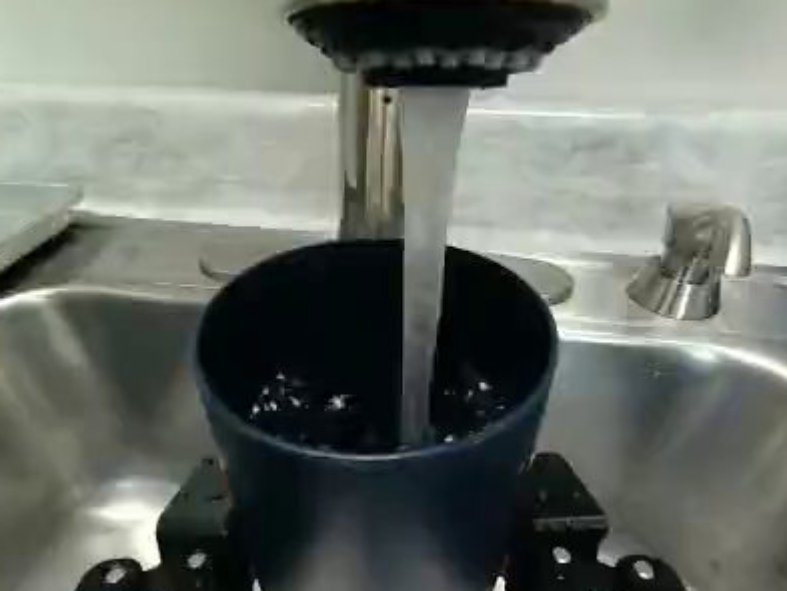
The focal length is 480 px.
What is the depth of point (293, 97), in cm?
36.3
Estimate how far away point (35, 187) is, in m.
0.399
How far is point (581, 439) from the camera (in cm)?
32.8
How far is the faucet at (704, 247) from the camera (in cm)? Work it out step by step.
Physical span ≈ 7.2 cm
Endpoints: (668, 316), (726, 206)
Span in the image = √((726 - 668)² + (316 - 206)²) = 124 px
Distance = focal length × physical span / span in the image = 480 × 7.2 / 124 = 27.9 cm
